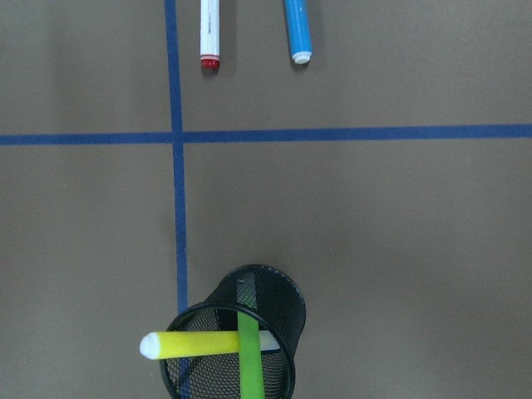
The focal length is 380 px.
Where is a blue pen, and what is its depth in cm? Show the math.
Location: (294, 17)
Opposite edges: (288, 32), (308, 30)
Size in pixels = √((308 − 288)² + (32 − 30)²) = 20 px
Real size ≈ 1.4 cm
Distance = focal length × real size / size in pixels = 380 × 1.4 / 20 = 26.6 cm
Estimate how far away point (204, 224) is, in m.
0.32
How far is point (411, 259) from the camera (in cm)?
29.7
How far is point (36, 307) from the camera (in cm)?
36.2
